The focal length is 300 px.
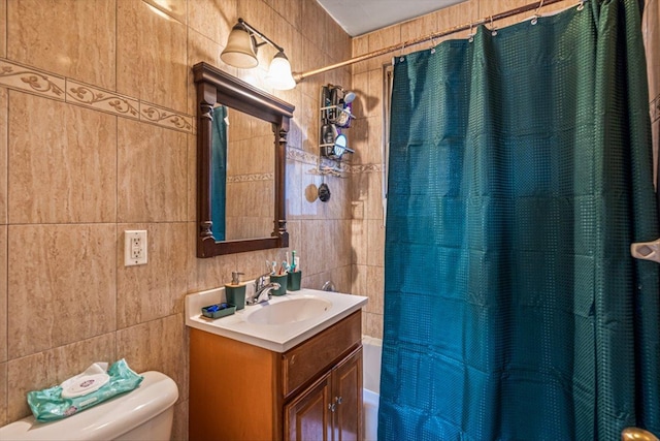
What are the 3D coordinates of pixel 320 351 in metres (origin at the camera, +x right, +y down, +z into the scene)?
(-0.04, 0.53, 1.23)

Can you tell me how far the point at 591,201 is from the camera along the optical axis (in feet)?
3.38

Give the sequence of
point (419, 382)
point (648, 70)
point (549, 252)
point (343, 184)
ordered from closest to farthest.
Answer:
point (648, 70) < point (549, 252) < point (419, 382) < point (343, 184)

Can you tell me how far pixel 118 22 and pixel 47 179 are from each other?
0.57m

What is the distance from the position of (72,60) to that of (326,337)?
4.19 feet

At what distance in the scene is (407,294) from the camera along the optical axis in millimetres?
1486

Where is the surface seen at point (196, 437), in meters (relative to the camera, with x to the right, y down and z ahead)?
(-0.53, 0.85, 1.20)

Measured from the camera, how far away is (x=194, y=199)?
4.12ft

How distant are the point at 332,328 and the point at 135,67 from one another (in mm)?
1238

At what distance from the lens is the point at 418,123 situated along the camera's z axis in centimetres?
146

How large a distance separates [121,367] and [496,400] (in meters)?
1.37

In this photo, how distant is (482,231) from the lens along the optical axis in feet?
4.03

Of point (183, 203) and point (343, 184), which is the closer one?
point (183, 203)

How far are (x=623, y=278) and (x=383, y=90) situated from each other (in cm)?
189

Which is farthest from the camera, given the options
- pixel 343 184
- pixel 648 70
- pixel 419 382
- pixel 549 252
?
pixel 343 184

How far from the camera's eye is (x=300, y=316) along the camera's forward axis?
1.57 m

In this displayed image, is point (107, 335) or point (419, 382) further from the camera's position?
point (419, 382)

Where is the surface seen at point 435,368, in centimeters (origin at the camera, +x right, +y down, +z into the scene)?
(49, 68, 140)

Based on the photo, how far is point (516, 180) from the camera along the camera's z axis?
4.05ft

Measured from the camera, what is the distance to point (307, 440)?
116 cm

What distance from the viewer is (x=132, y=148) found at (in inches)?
41.5

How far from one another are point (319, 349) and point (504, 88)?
1.32 meters

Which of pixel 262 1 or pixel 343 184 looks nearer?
pixel 262 1
